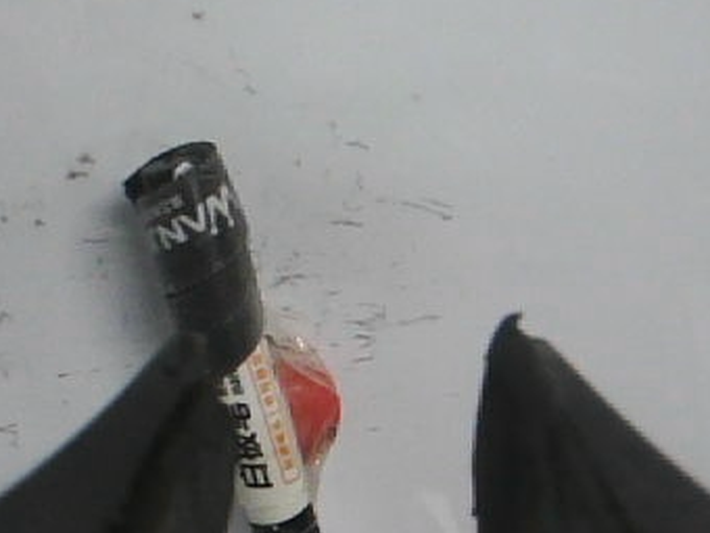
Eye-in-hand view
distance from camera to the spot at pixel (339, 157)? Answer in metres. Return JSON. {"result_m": 0.221}
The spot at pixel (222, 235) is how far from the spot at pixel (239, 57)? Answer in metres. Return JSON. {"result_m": 0.039}
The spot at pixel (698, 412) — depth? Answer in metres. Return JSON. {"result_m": 0.251}
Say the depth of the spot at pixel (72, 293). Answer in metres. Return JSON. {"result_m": 0.230}
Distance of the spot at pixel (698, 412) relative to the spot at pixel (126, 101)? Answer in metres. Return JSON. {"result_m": 0.153}
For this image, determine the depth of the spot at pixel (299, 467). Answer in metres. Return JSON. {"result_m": 0.228}
